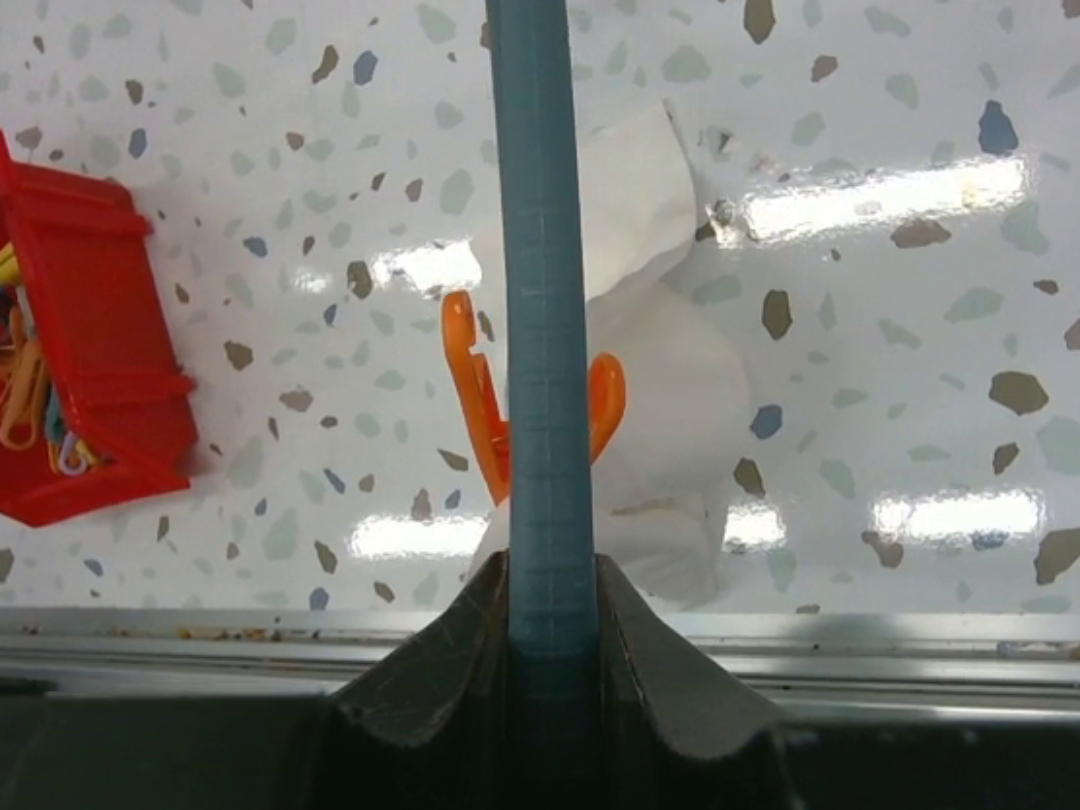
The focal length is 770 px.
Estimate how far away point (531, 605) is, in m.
0.100
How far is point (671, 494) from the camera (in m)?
0.340
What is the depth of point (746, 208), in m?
0.321
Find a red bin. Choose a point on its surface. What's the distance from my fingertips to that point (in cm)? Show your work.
Where the fingertips would meet: pixel (553, 569), depth ≈ 14.9 cm
Red bin: pixel (76, 232), depth ≈ 37.6 cm
Ahead = object depth - fingertip depth = 37.6 - 14.9 = 22.7 cm
Right of the fingertips ≈ -23.9 cm
Down from the fingertips ≈ -14.0 cm
Total distance = sqrt(ahead^2 + right^2 + down^2) = sqrt(22.7^2 + (-23.9)^2 + (-14.0)^2) = 35.8 cm
